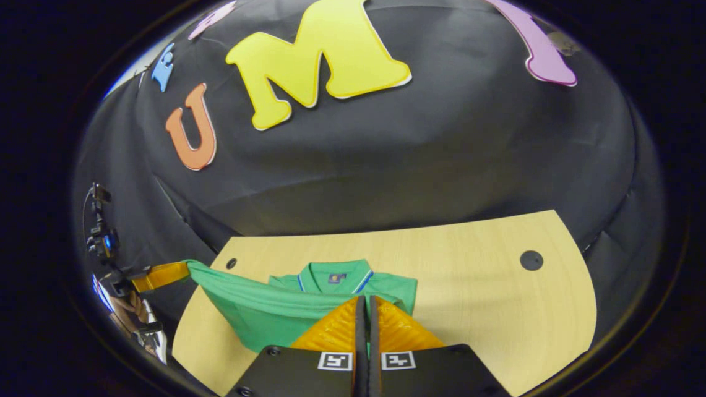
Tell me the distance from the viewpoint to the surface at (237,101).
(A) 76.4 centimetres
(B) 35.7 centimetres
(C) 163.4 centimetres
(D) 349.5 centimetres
(B)
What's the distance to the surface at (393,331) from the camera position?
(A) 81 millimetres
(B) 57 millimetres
(A)
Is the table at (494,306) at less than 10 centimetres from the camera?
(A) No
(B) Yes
(A)
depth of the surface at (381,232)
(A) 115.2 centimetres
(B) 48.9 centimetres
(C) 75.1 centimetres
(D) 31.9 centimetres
(B)
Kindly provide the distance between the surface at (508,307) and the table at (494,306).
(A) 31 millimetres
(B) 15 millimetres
(A)
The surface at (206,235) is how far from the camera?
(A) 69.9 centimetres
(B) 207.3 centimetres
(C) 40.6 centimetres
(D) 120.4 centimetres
(A)
